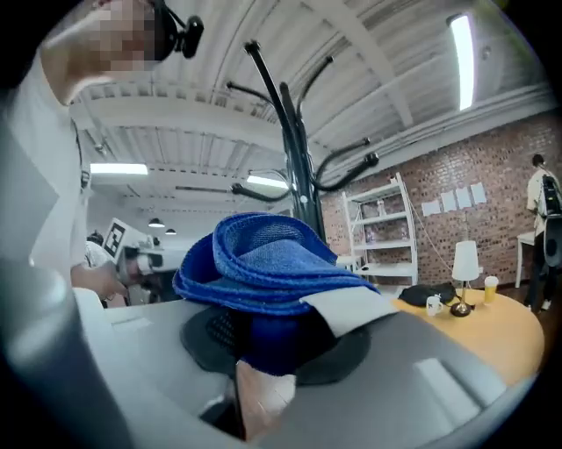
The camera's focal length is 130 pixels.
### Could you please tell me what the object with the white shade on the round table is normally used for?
It is a lamp, normally used to give light.

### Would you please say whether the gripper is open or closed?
The gripper appears to be closed on the blue cloth.

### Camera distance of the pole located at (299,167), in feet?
Approx. 0.8 feet

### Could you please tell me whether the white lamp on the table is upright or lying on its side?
The lamp is standing upright.

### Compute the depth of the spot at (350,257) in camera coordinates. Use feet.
Approx. 8.0 feet

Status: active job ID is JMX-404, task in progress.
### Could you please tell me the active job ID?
JMX-404

